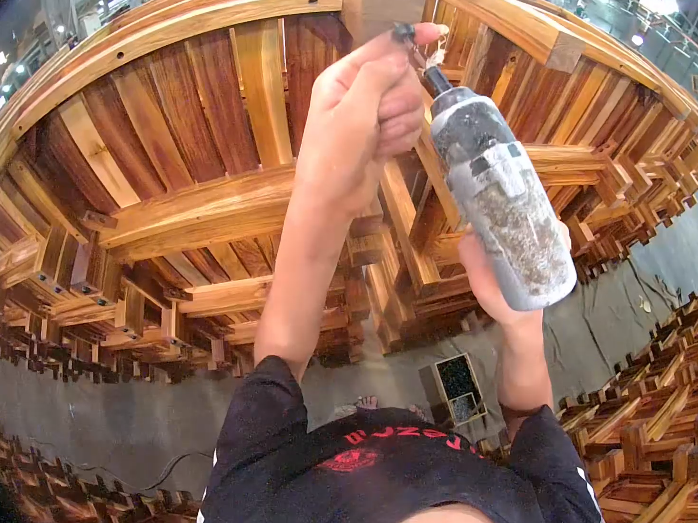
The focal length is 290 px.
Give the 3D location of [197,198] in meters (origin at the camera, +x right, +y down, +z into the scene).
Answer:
(-0.232, -0.093, 0.395)

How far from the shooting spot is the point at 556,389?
1.31 metres

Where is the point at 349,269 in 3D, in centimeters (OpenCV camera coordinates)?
(0.1, 1.7, 61.4)

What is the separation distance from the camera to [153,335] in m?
0.86

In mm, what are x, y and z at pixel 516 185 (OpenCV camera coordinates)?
(78, -36, 118)

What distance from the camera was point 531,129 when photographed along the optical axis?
16.40 inches

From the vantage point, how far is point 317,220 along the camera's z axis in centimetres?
19.3

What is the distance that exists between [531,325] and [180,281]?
672mm

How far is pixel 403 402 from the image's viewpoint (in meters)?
1.36

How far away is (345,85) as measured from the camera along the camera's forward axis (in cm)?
15.9

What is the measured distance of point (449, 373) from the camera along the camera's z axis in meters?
1.37

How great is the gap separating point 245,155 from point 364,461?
1.278 ft

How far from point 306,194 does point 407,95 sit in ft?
0.29

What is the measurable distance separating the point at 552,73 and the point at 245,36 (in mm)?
436

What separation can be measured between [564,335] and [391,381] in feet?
3.73

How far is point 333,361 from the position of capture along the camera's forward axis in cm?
148.3

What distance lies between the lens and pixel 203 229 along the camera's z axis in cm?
40.2
